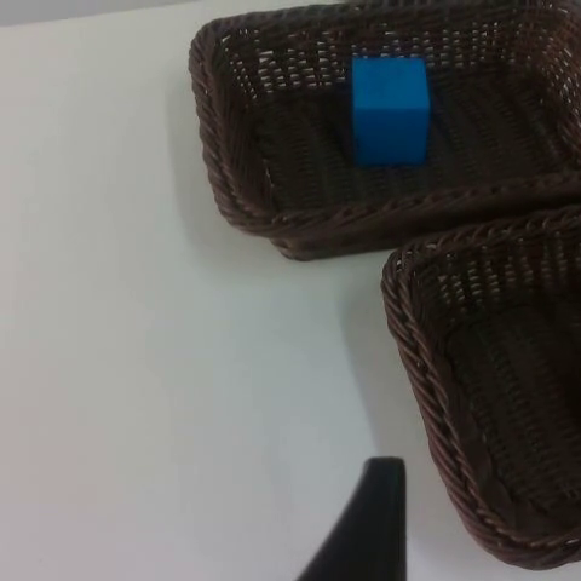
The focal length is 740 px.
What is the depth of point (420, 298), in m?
0.431
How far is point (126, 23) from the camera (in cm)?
60.8
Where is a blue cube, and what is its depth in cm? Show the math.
Location: (391, 96)
Opposite edges: (390, 58), (390, 164)
Size in pixels = 164 - 58 = 106 px
Physical size ~ 6.9 cm
Distance from the camera = focal length * physical size / size in pixels = 740 * 6.9 / 106 = 48.2 cm
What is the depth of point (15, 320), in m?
0.456
